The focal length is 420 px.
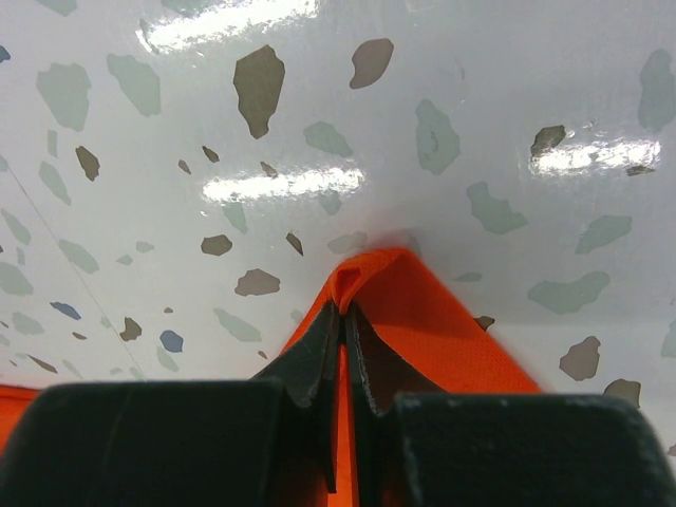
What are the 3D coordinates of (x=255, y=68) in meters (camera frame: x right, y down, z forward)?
(-0.024, -0.051, 0.110)

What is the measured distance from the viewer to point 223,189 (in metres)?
0.14

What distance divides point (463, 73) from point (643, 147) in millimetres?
47

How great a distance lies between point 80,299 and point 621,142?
21.5 centimetres

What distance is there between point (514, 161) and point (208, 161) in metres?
0.09

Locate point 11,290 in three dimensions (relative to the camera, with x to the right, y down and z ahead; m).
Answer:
(-0.164, 0.015, 0.201)

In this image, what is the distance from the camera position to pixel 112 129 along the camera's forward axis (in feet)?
0.43

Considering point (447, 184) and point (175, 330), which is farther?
point (175, 330)

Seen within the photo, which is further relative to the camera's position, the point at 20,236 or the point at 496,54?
the point at 20,236

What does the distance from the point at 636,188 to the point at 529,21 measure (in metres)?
0.05

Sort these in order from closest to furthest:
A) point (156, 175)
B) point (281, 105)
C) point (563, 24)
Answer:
point (563, 24) → point (281, 105) → point (156, 175)

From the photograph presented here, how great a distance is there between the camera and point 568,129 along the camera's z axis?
10.0 cm

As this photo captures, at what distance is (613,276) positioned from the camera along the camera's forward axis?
119 mm

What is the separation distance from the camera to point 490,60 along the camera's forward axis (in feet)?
0.32

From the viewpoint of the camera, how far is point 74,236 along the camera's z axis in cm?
16.6

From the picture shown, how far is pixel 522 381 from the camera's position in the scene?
5.82 inches

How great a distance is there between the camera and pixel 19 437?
3.2 centimetres

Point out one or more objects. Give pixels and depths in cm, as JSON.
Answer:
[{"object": "t-shirt", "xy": [433, 317], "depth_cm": 14.2}]
